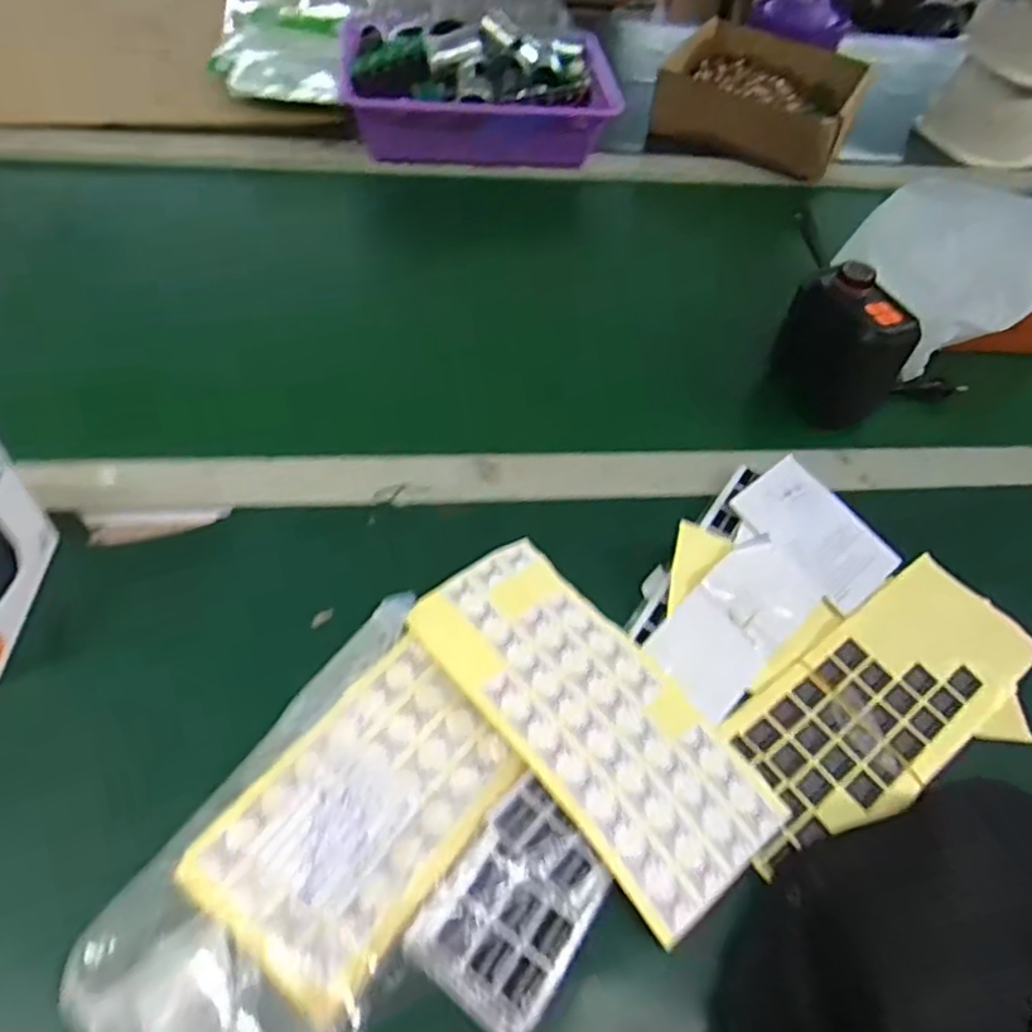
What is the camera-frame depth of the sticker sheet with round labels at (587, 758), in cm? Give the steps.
Edges: (471, 565), (729, 888)
Physical size across the line of sight ≈ 21.8 cm
Apparent size = √((729 - 471)² + (888 - 565)²) = 413 px
Focal length ≈ 730 px
Distance = focal length · physical size / apparent size = 730 · 21.8 / 413 = 38.5 cm
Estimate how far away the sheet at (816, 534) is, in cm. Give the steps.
Edges: (750, 484), (871, 595)
Physical size across the line of sight ≈ 10.6 cm
Apparent size = √((871 - 750)² + (595 - 484)²) = 164 px
Distance = focal length · physical size / apparent size = 730 · 10.6 / 164 = 47.2 cm
